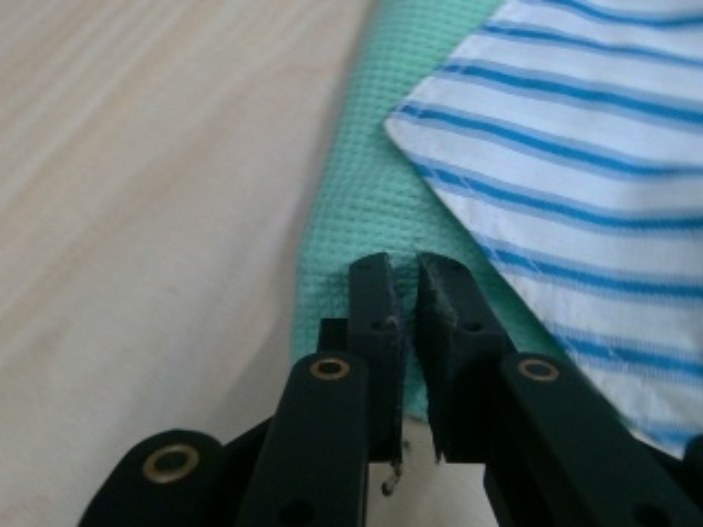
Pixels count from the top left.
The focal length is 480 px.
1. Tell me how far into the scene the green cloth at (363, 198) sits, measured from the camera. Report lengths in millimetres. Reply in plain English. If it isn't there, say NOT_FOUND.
About 101 millimeters.
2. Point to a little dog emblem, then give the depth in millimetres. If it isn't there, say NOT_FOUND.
NOT_FOUND
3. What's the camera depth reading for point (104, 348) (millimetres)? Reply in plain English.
That's 116 millimeters.
